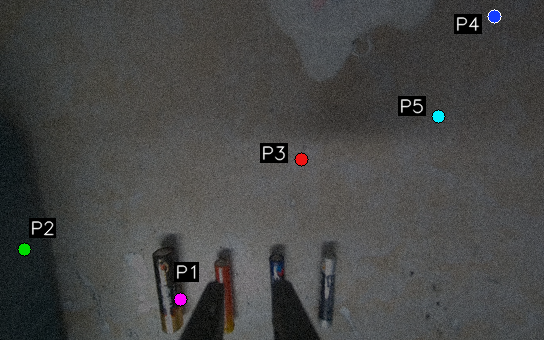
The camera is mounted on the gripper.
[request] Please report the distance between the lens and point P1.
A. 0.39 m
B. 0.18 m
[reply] B
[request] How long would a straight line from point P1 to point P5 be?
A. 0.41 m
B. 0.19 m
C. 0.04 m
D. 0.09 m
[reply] B
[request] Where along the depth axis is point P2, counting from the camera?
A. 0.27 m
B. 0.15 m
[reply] B
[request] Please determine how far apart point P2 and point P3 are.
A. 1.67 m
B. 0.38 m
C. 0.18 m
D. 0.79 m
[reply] C
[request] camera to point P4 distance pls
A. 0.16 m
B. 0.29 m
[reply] A
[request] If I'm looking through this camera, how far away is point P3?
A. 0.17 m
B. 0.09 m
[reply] A
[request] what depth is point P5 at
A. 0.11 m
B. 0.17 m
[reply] B
